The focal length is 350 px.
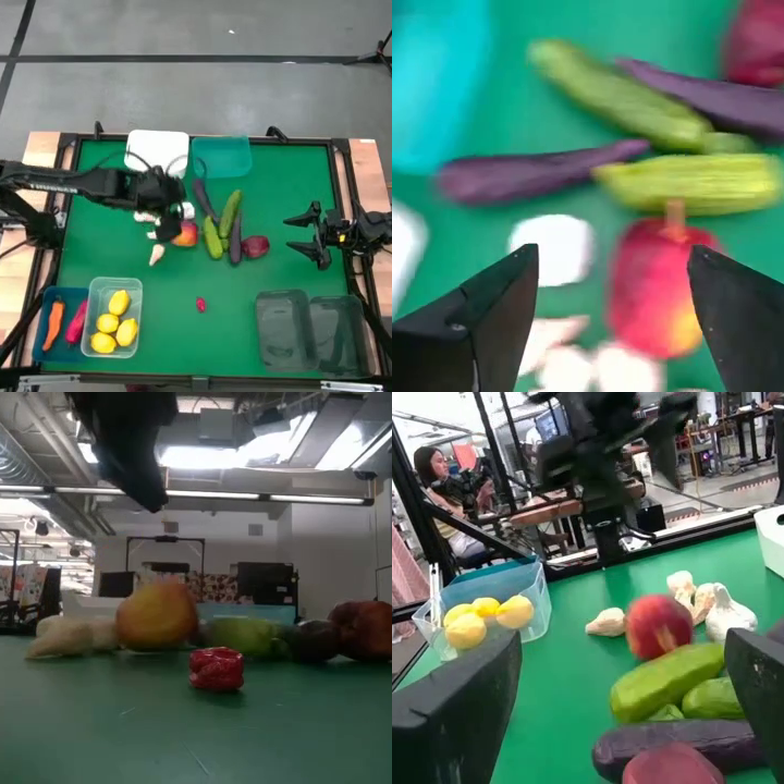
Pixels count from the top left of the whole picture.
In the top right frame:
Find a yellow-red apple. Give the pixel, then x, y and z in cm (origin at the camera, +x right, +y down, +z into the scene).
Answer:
[655,285], at (4.0, 5.3, 20.7)

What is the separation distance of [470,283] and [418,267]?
24.9 cm

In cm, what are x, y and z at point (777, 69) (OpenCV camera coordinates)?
(14.5, -9.7, 26.9)

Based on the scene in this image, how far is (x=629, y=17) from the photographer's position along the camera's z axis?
13.37 inches

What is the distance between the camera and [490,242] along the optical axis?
29.3 centimetres

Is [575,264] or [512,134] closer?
[575,264]

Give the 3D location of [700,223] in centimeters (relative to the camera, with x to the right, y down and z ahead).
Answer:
(8.9, 2.2, 27.9)

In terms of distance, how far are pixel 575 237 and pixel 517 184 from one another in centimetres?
6.0

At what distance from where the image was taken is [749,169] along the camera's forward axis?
24.6 centimetres

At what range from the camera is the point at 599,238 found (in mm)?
284

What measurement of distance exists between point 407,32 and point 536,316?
1.020ft

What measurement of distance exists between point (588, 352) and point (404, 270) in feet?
0.517

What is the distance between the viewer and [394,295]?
27.0 centimetres

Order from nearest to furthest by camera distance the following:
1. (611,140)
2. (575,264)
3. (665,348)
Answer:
(665,348) → (575,264) → (611,140)

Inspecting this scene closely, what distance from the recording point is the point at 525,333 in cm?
9.1

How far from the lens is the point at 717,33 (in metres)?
0.324

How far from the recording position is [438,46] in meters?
0.352
